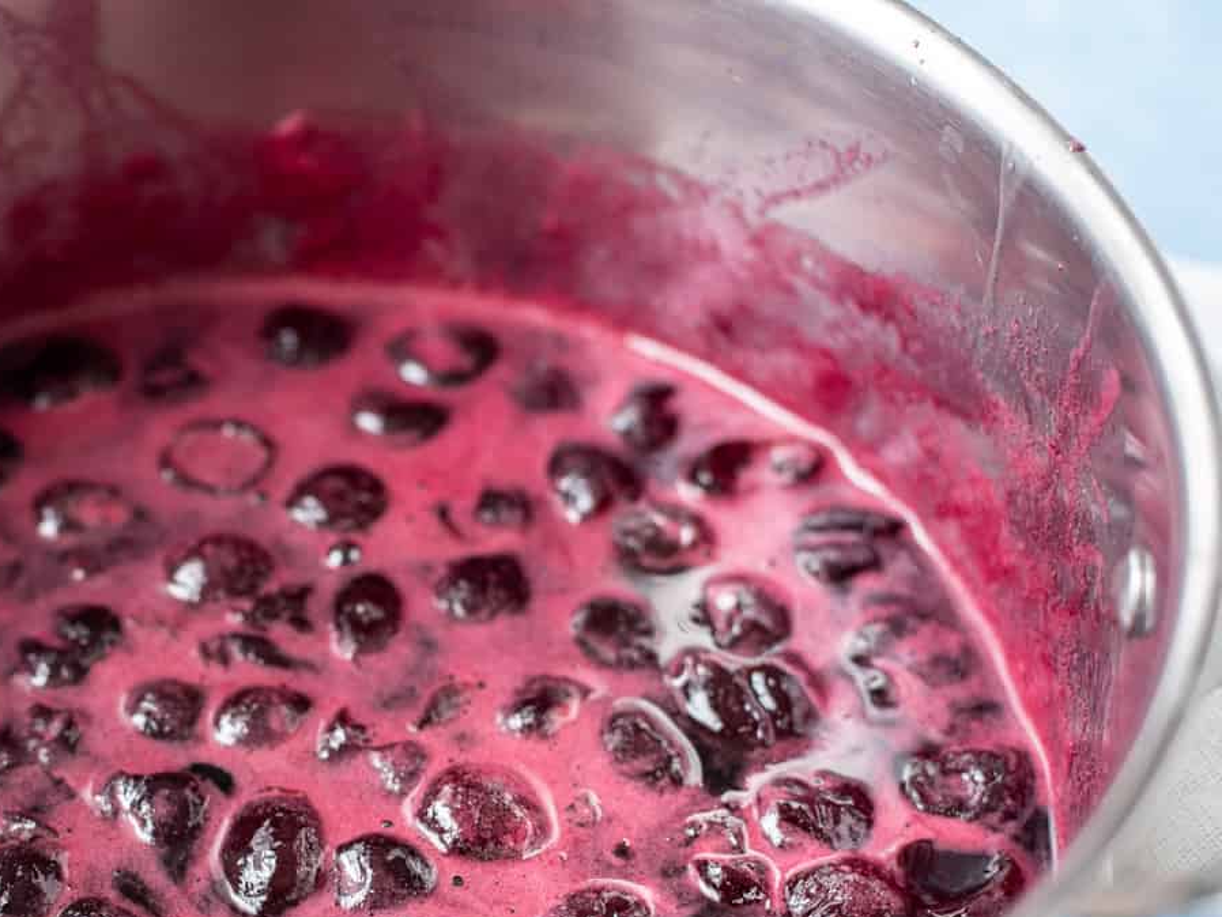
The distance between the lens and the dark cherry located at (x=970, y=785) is 15 inches.
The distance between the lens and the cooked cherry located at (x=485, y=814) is 15 inches.
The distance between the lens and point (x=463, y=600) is 16 inches.
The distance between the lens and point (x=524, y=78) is 17 inches.
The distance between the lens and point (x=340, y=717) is 15 inches.
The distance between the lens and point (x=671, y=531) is 16 inches.
